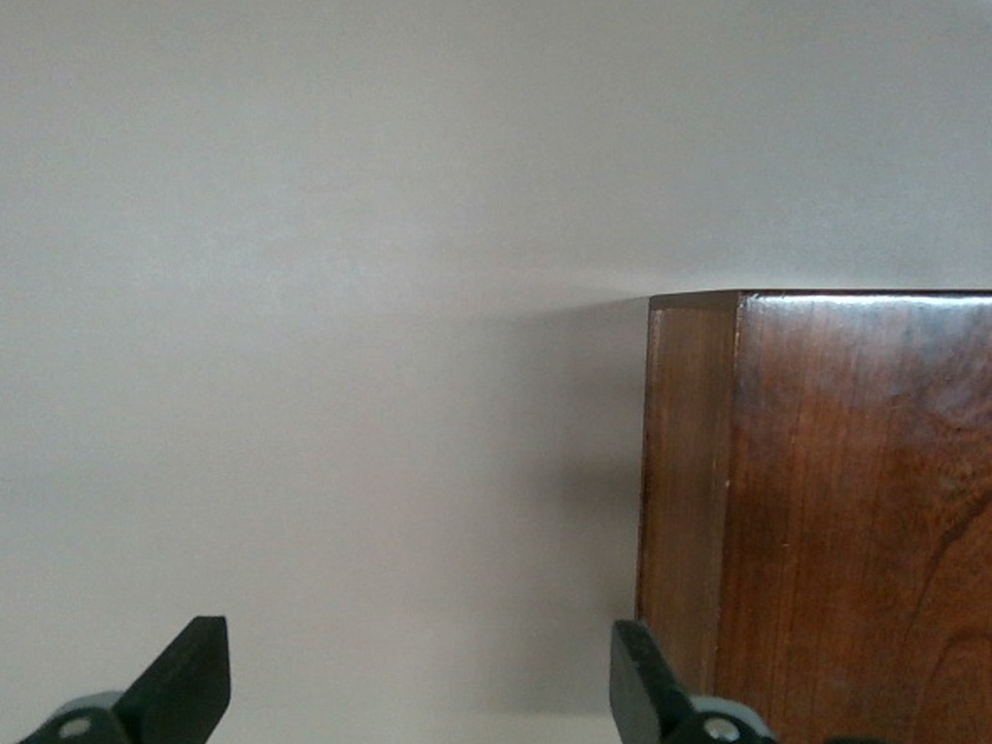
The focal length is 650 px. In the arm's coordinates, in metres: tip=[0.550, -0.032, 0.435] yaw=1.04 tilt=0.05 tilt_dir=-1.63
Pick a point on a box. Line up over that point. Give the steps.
Box: at (824, 536)
Going straight down, the gripper lands at: (472, 421)
Gap right in the picture ≈ 0.218 m
Gap up in the picture ≈ -0.044 m
Picture right, in the arm's axes = (cos(yaw), sin(yaw)) = (cos(1.04), sin(1.04)) = (0.506, 0.862)
Picture up, in the arm's axes = (-sin(yaw), cos(yaw)) = (-0.862, 0.506)
Move = gap right · picture right + gap up · picture up = 0.218 · (0.506, 0.862) + (-0.044) · (-0.862, 0.506) = (0.148, 0.166) m
New position = tip + move = (0.550, -0.032) + (0.148, 0.166) = (0.698, 0.134) m
Length of the move = √(0.148² + 0.166²) = 0.222 m
Lined up before moving (within 0.02 m)? 0.222 ≥ 0.02, so no
